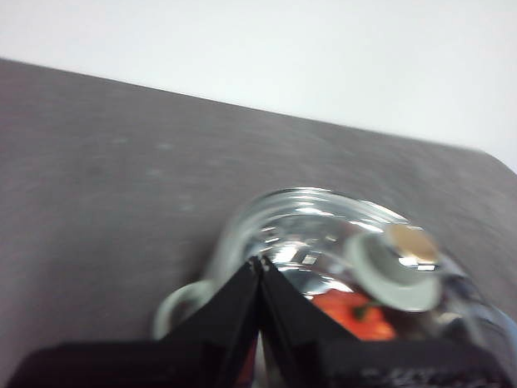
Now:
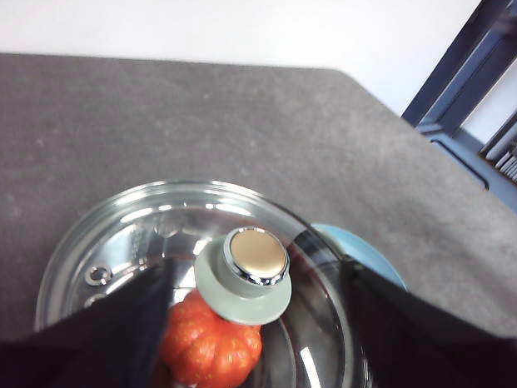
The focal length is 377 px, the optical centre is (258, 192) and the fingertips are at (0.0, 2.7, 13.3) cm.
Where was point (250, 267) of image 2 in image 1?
[407, 250]
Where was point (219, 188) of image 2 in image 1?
[368, 209]
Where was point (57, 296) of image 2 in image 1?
[236, 247]
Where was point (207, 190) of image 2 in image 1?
[358, 209]
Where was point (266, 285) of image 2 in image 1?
[418, 270]
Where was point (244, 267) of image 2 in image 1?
[401, 250]
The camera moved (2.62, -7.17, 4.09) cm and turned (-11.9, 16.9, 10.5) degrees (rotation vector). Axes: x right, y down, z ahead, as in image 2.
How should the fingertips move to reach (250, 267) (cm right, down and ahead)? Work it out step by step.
In image 1: (407, 250)
Lens distortion: small
Without the rotation = (407, 250) rotated by (11.9, -16.9, -10.5) degrees = (289, 154)
Disparity in y = 154 - 267 = -113 px
Pixels from centre = 154 - 192 = -38 px
Depth = (focal length · move down - pixels from centre · move ahead) / disparity = (377 · (-7.17) - (-38) · 4.09) / (-113) = (-2703.09 - (-155.42)) / (-113) = -2547.67 / (-113) = 22.5 cm
Right of the camera = (x - centre x) · depth / focal length = (250 - 258) · 22.5 / 377 = -0.5 cm
Down from the camera = (y - centre y) · depth / focal length = (267 - 192) · 22.5 / 377 = 4.5 cm
From the fingertips = (right, down, depth) - fingertips = (-0.5, 4.5, 22.5) - (0.0, 2.7, 13.3) = (-0.5, 1.8, 9.2) cm
Between the fingers? no
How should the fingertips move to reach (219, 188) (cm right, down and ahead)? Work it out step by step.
In image 1: (368, 209)
Lens distortion: small
Without the rotation = (368, 209) rotated by (11.9, -16.9, -10.5) degrees = (249, 121)
Disparity in y = 121 - 188 = -67 px
Pixels from centre = 121 - 192 = -71 px
Depth = (focal length · move down - pixels from centre · move ahead) / disparity = (377 · (-7.17) - (-71) · 4.09) / (-67) = (-2703.09 - (-290.39)) / (-67) = -2412.7 / (-67) = 36.0 cm
Right of the camera = (x - centre x) · depth / focal length = (219 - 258) · 36.0 / 377 = -3.7 cm
Down from the camera = (y - centre y) · depth / focal length = (188 - 192) · 36.0 / 377 = -0.4 cm
From the fingertips = (right, down, depth) - fingertips = (-3.7, -0.4, 36.0) - (0.0, 2.7, 13.3) = (-3.7, -3.1, 22.7) cm
Between the fingers? no
